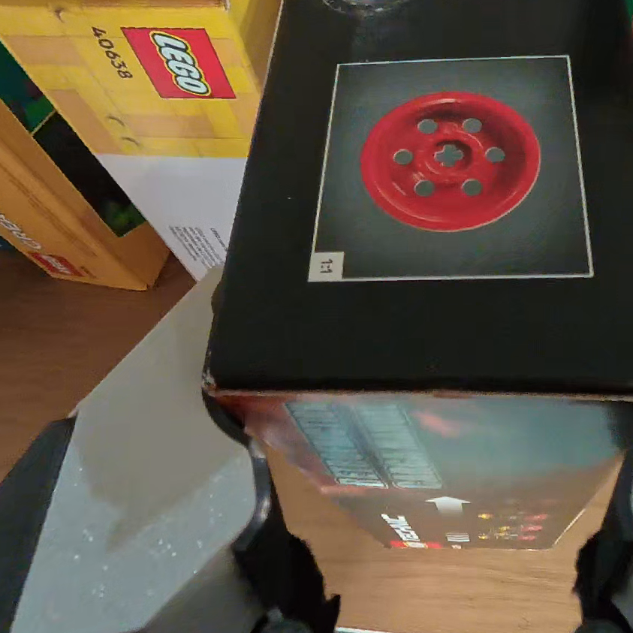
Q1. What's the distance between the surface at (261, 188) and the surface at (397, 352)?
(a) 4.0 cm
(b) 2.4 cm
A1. a

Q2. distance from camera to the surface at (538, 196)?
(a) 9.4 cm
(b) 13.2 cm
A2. a

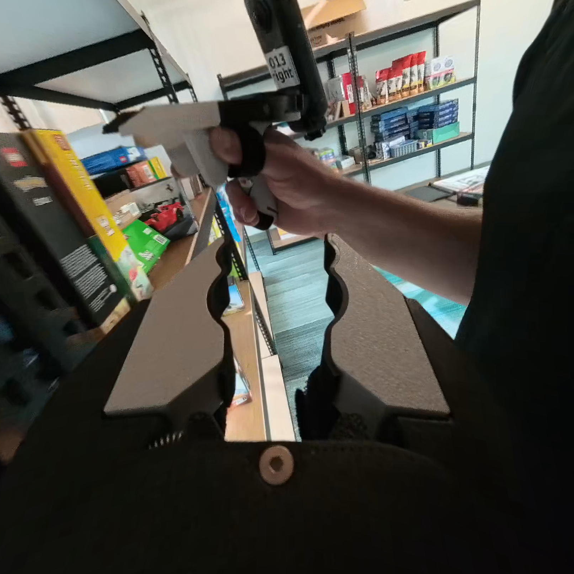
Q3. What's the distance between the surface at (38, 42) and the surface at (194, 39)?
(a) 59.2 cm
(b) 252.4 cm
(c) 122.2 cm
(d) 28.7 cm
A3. b

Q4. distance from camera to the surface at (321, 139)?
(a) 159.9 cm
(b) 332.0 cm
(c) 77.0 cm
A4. b

